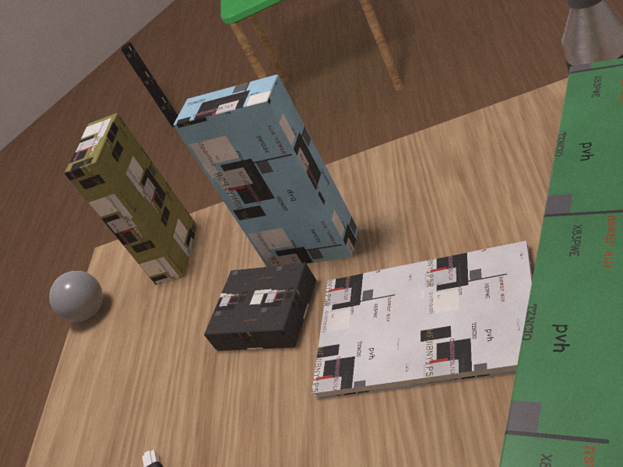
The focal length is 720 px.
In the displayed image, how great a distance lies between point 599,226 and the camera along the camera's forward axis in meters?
0.239

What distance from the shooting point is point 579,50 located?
0.604 m

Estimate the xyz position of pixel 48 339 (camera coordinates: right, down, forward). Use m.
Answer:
(-0.782, 0.316, 2.148)

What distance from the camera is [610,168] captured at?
0.255 metres

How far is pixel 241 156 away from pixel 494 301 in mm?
249

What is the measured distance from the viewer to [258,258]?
765 millimetres

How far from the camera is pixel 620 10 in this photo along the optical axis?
7.034 feet

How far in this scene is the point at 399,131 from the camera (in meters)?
2.167

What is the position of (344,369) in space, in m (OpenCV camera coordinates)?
(0.027, 0.112, 0.597)

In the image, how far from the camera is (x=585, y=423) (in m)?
0.193

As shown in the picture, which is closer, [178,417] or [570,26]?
[570,26]

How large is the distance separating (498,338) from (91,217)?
222.4 cm

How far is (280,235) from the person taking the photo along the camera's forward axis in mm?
703

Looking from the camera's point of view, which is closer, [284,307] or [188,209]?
[284,307]

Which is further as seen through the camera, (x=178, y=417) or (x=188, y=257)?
(x=188, y=257)

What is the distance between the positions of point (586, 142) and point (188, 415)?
474mm

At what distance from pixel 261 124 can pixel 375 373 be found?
22.6cm
